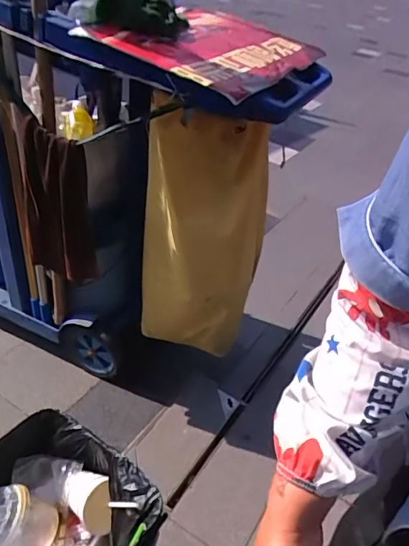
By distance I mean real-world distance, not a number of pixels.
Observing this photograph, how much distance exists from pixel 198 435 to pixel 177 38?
1.014m

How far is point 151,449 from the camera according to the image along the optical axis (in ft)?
4.118

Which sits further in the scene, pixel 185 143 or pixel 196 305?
pixel 196 305

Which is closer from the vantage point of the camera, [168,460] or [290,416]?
[290,416]

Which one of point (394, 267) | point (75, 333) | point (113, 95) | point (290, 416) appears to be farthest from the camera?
point (75, 333)

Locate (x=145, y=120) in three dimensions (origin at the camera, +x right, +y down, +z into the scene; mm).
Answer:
(-115, -296, 898)

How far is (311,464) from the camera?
384 mm

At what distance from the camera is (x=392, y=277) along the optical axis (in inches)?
13.05

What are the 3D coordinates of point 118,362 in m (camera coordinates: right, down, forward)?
(-0.260, 0.270, 1.379)

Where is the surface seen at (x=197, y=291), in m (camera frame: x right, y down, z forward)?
(-0.017, 0.048, 1.166)

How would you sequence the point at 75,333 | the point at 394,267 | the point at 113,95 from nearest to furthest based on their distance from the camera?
the point at 394,267
the point at 113,95
the point at 75,333

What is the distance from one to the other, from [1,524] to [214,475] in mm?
608

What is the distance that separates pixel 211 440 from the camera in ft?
4.268

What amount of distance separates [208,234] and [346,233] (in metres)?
0.713

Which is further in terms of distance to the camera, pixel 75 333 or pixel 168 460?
pixel 75 333

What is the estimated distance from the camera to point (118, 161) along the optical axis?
1055 millimetres

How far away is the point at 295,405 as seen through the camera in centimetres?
42.3

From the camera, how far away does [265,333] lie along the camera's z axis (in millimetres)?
1620

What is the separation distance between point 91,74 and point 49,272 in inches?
23.86

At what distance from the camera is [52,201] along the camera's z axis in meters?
1.123

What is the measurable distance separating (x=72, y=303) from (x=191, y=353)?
1.338ft

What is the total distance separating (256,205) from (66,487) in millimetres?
718

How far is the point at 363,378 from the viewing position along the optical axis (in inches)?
15.20
